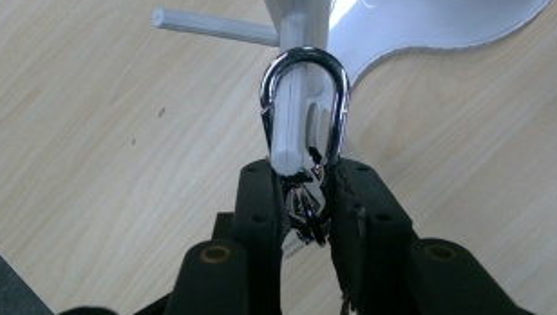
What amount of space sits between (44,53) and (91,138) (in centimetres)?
8.2

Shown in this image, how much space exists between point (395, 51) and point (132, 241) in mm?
251

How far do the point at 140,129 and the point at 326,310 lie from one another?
20.5cm

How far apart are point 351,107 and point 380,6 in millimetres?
74

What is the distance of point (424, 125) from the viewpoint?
0.292 metres

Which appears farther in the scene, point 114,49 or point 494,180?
point 114,49

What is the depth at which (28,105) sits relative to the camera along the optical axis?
0.326 meters

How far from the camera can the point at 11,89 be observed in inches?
12.90

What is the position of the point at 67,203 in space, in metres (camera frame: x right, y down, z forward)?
(-0.176, 0.039, 0.323)

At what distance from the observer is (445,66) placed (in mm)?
290

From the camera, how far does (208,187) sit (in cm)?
31.0

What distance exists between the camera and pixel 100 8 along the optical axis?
1.047ft

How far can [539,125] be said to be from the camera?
0.284 metres

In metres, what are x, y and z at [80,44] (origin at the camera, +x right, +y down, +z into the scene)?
(-0.163, -0.093, 0.321)

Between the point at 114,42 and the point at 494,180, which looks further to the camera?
the point at 114,42

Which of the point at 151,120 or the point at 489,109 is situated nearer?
the point at 489,109

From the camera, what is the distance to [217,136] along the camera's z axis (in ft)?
1.014

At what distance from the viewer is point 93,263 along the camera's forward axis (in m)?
0.321

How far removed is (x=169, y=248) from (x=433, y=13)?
0.265 metres

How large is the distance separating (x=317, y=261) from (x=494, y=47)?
204mm

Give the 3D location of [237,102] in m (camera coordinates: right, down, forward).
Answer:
(-0.032, -0.043, 0.307)
